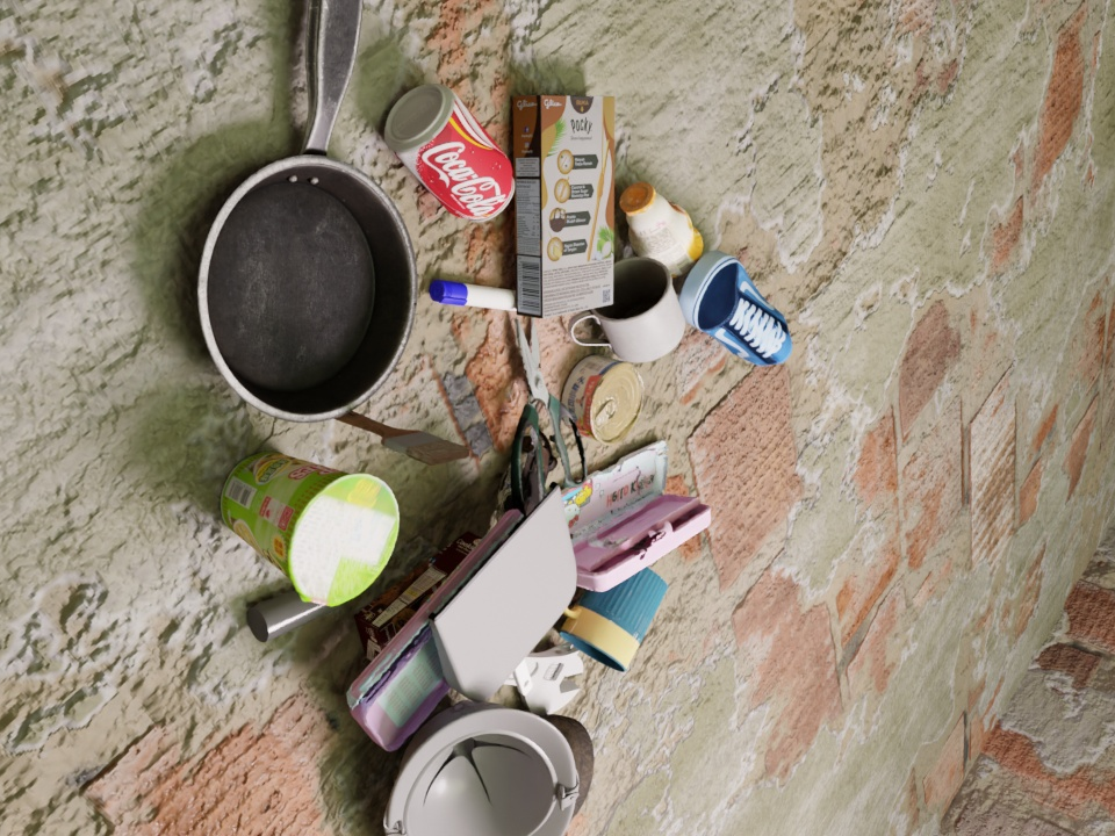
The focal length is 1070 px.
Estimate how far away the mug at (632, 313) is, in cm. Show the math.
Endpoints: (569, 323), (686, 323)
True span ≈ 11.5 cm
Span in the image = 686 − 569 = 117 px
Distance from the camera = focal length × true span ÷ span in the image = 1070 × 11.5 ÷ 117 = 105.2 cm
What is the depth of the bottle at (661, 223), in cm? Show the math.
Endpoints: (618, 197), (699, 257)
True span ≈ 9.9 cm
Span in the image = √((699 − 618)² + (257 − 197)²) = 101 px
Distance from the camera = focal length × true span ÷ span in the image = 1070 × 9.9 ÷ 101 = 104.9 cm
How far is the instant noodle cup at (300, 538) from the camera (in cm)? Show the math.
Endpoints: (221, 515), (400, 515)
True span ≈ 13.2 cm
Span in the image = 400 − 221 = 179 px
Distance from the camera = focal length × true span ÷ span in the image = 1070 × 13.2 ÷ 179 = 78.9 cm
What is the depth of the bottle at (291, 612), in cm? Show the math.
Endpoints: (257, 640), (326, 605)
True span ≈ 6.3 cm
Span in the image = √((326 − 257)² + (640 − 605)²) = 77 px
Distance from the camera = focal length × true span ÷ span in the image = 1070 × 6.3 ÷ 77 = 87.5 cm
